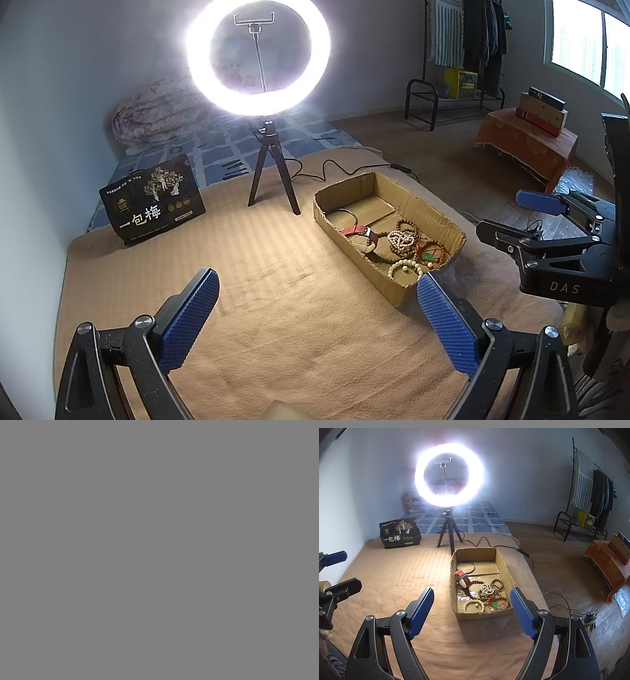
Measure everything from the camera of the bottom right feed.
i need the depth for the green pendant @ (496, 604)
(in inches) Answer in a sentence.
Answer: The z-distance from the camera to the green pendant @ (496, 604) is 12.7 inches.
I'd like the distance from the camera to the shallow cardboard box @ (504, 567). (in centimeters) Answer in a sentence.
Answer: The range from the camera to the shallow cardboard box @ (504, 567) is 39.2 centimeters.
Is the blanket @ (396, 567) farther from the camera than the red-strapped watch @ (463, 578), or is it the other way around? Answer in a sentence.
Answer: Comparing how far the blanket @ (396, 567) and the red-strapped watch @ (463, 578) are from the camera, the farther is the blanket.
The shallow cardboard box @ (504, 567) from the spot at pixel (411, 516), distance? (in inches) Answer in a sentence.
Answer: Going straight from the shallow cardboard box @ (504, 567) to the spot at pixel (411, 516) covers 43.7 inches.
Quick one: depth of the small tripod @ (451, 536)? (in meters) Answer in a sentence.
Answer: The distance from the camera to the small tripod @ (451, 536) is 0.505 meters.
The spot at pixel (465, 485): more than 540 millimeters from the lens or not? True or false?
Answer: false
